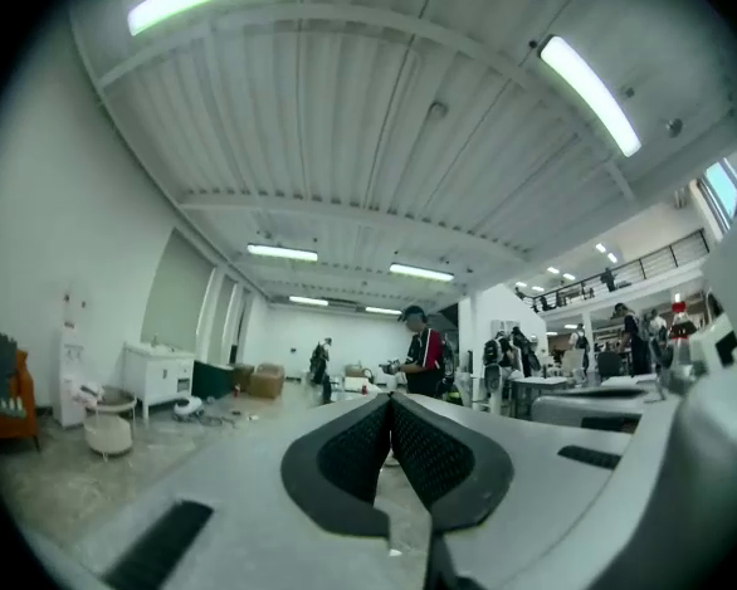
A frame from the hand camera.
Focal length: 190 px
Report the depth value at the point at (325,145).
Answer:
around 1.524 meters
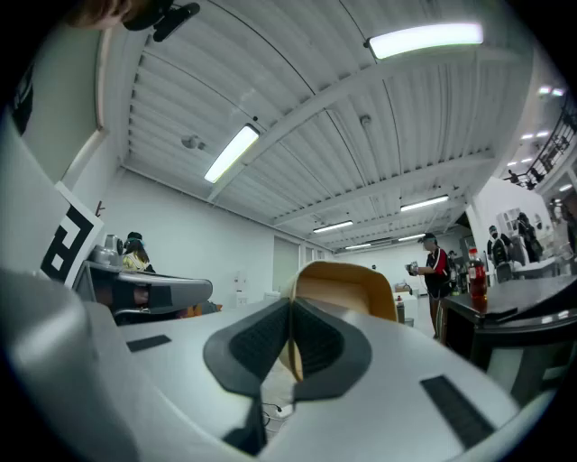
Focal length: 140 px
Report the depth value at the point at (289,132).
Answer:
around 1.457 meters
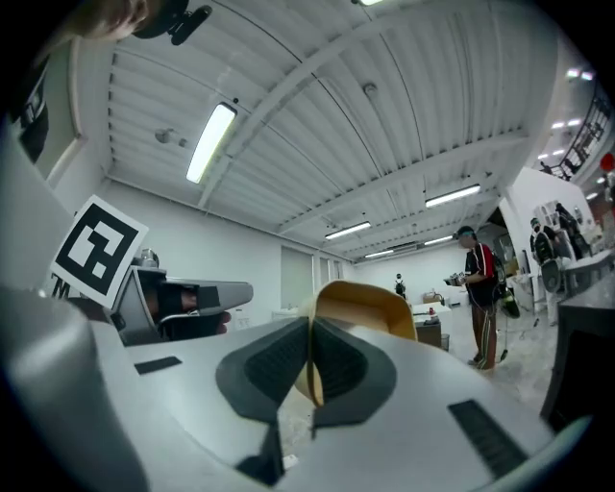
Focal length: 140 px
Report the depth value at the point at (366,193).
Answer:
around 2.273 meters
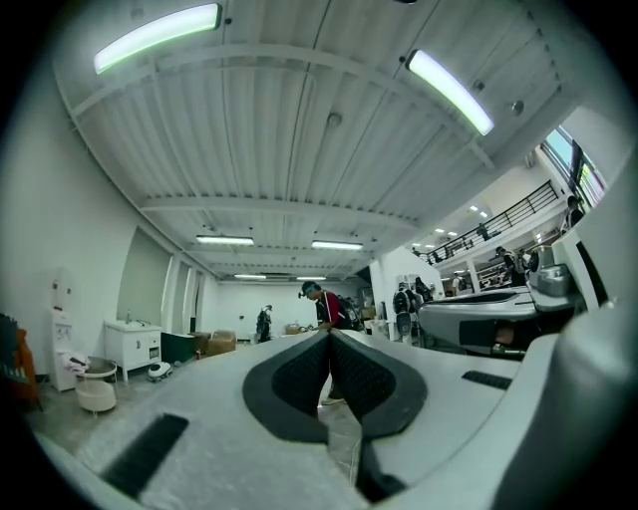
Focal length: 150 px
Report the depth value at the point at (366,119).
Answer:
around 1.213 meters
